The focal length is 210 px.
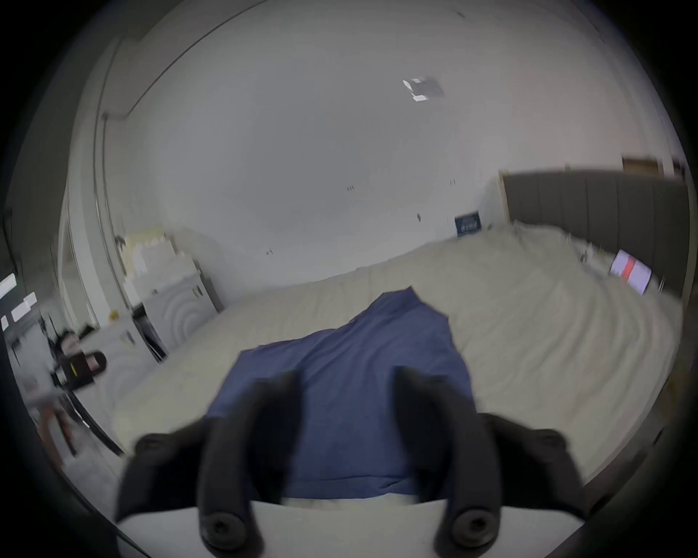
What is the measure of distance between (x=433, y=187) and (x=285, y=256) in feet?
3.390

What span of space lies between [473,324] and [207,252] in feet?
5.672

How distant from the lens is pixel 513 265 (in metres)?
0.574

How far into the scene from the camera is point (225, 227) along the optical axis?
1287 millimetres

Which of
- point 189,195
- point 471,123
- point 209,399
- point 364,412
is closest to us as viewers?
point 364,412

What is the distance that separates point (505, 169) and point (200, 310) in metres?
2.305

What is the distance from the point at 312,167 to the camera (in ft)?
3.649

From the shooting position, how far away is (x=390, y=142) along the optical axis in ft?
3.354

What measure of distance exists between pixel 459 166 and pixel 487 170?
0.202 meters

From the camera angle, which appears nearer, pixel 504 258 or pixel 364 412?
pixel 364 412

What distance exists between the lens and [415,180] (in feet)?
3.570

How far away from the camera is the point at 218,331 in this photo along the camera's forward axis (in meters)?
0.908

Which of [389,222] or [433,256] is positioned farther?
[389,222]

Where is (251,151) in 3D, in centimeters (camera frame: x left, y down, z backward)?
(64.1, -84.0, -108.7)

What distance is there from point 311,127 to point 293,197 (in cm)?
46.0

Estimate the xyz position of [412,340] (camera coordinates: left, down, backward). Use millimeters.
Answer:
(-150, 145, -465)

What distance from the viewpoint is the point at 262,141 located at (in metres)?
1.063

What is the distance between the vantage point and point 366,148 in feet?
3.442

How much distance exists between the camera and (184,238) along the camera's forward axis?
134.5cm

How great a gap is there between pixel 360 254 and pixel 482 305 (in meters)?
0.868

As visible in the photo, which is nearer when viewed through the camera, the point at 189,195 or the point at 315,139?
the point at 315,139

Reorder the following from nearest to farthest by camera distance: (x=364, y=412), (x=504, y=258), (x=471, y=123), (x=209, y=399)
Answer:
(x=364, y=412)
(x=209, y=399)
(x=504, y=258)
(x=471, y=123)

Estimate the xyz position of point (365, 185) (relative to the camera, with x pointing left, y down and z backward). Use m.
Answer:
(-0.092, -0.548, -1.129)
